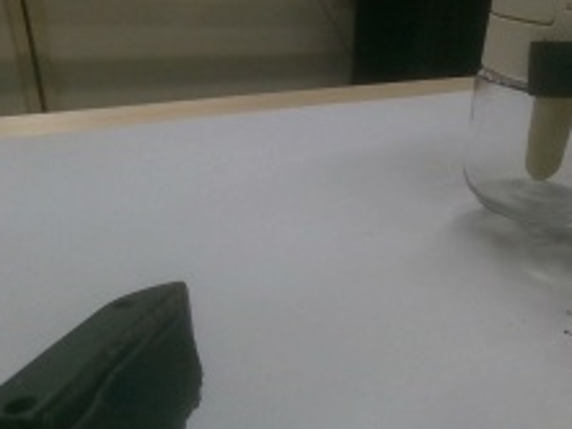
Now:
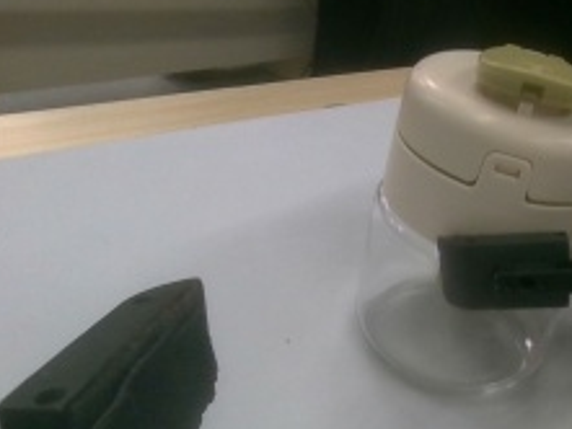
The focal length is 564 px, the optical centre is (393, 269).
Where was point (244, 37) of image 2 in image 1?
[286, 77]
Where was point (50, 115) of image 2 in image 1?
[156, 105]
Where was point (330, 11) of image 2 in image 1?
[365, 50]
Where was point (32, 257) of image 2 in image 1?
[172, 179]
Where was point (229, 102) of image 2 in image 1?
[296, 97]
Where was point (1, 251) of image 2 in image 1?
[149, 175]
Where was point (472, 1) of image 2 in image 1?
hidden
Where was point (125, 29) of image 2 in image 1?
[181, 72]
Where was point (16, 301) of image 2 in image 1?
[167, 202]
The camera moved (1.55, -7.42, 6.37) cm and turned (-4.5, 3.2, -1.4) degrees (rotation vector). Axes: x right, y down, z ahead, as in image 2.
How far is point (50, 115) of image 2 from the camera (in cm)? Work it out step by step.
In image 1: (156, 105)
Lens distortion: small
Without the rotation = (156, 105) rotated by (4.5, -3.2, 1.4) degrees = (116, 44)
Shift in y = 44 - 115 = -71 px
Pixels from centre = 44 - 269 = -225 px
Depth = (focal length · move down - pixels from centre · move ahead) / shift = (564 · (-7.42) - (-225) · 6.37) / (-71) = (-4184.88 - (-1433.25)) / (-71) = -2751.63 / (-71) = 38.8 cm
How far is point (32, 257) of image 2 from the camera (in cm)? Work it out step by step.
In image 1: (172, 179)
Lens distortion: small
Without the rotation = (172, 179) rotated by (4.5, -3.2, 1.4) degrees = (134, 124)
Shift in y = 124 - 257 = -133 px
Pixels from centre = 124 - 269 = -145 px
Depth = (focal length · move down - pixels from centre · move ahead) / shift = (564 · (-7.42) - (-145) · 6.37) / (-133) = (-4184.88 - (-923.65)) / (-133) = -3261.23 / (-133) = 24.5 cm
